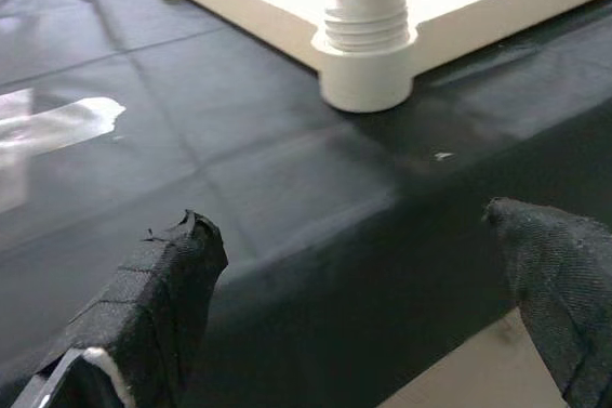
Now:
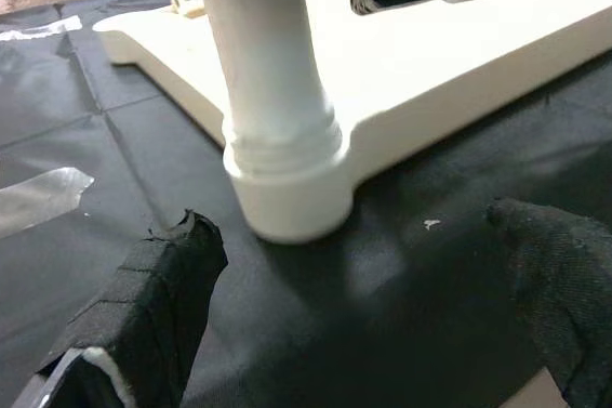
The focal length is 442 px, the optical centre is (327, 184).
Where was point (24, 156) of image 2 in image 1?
[53, 87]
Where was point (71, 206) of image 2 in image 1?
[102, 130]
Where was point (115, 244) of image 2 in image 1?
[145, 163]
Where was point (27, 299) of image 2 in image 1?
[66, 204]
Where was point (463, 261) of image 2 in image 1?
[470, 189]
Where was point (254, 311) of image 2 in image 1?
[276, 221]
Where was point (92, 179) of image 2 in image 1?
[124, 107]
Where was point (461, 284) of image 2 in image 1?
[467, 209]
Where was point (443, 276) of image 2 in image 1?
[451, 201]
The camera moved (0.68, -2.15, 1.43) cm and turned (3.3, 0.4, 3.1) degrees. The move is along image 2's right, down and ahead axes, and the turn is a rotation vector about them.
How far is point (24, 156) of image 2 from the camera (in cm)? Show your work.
Match in image 1: (53, 87)
Lens distortion: small
With the camera's turn undone = (53, 87) rotated by (-3.3, -0.4, -3.1) degrees = (47, 128)
Disparity in y = 128 − 156 = -28 px
Pixels from centre = 128 − 184 = -56 px
Depth = (focal length × move down − pixels from centre × move ahead) ÷ disparity = (442 × (-2.15) − (-56) × 1.43) ÷ (-28) = (-950.3 − (-80.08)) ÷ (-28) = -870.22 ÷ (-28) = 31.1 cm
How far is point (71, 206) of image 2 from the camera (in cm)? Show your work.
Match in image 1: (102, 130)
Lens distortion: small
With the camera's turn undone = (102, 130) rotated by (-3.3, -0.4, -3.1) degrees = (97, 168)
Disparity in y = 168 − 206 = -38 px
Pixels from centre = 168 − 184 = -16 px
Depth = (focal length × move down − pixels from centre × move ahead) ÷ disparity = (442 × (-2.15) − (-16) × 1.43) ÷ (-38) = (-950.3 − (-22.88)) ÷ (-38) = -927.42 ÷ (-38) = 24.4 cm
